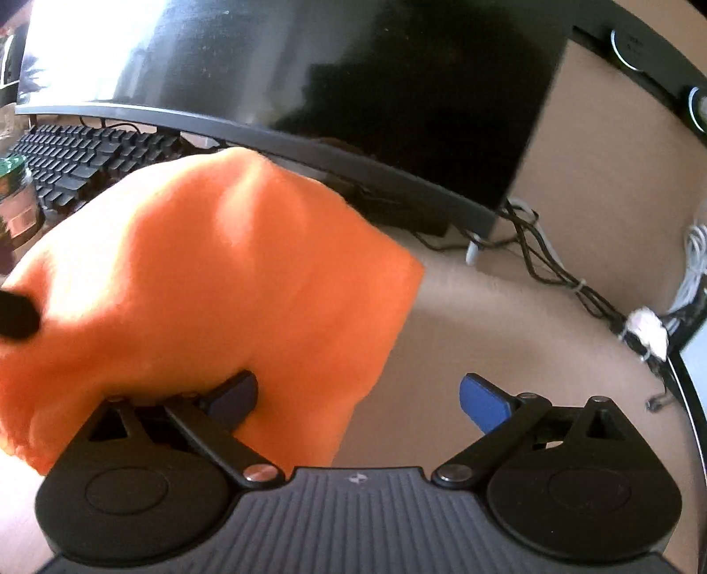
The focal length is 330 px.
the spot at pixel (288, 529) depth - 4.3 centimeters
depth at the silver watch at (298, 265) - not in frame
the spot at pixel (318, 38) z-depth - 15.7 centimeters
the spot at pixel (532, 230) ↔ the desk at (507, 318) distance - 9.4 centimeters
